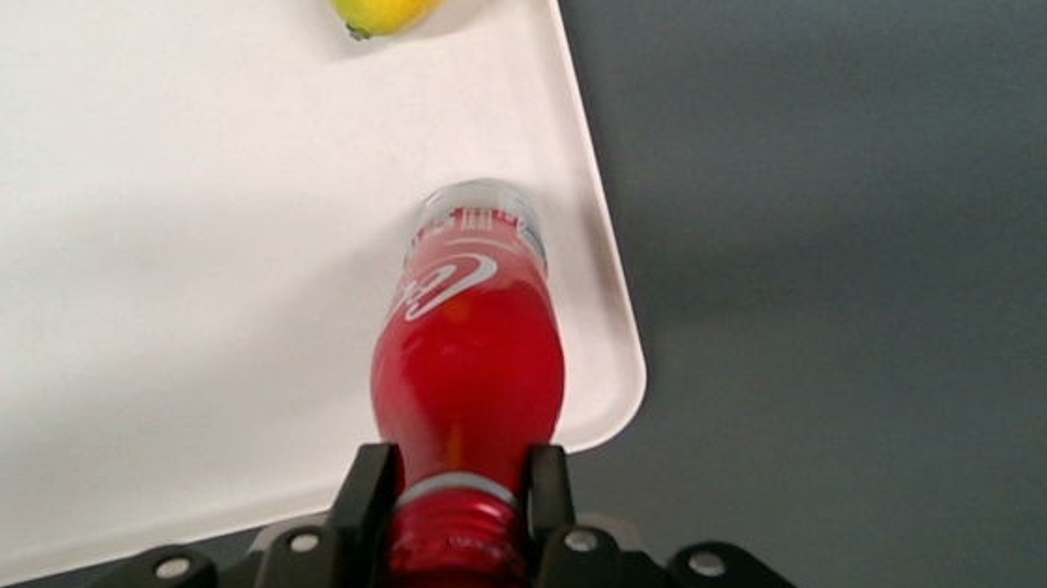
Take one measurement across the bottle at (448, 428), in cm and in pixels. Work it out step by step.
Physical size ~ 3.9 cm
Endpoints: (379, 428), (555, 428)
Apparent size = 555 - 379 = 176 px
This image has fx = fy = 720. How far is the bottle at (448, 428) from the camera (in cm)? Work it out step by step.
Depth = focal length * physical size / apparent size = 720 * 3.9 / 176 = 16.0 cm
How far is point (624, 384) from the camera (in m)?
0.32
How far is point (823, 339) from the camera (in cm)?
31.8
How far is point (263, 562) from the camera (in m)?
0.10
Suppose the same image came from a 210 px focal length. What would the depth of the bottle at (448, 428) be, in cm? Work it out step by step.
Depth = focal length * physical size / apparent size = 210 * 3.9 / 176 = 4.7 cm
